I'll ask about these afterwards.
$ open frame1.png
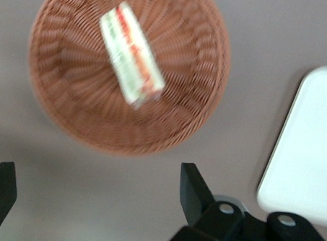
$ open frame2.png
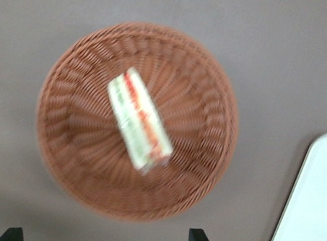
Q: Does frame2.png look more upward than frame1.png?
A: yes
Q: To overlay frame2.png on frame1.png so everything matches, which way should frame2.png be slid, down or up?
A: up
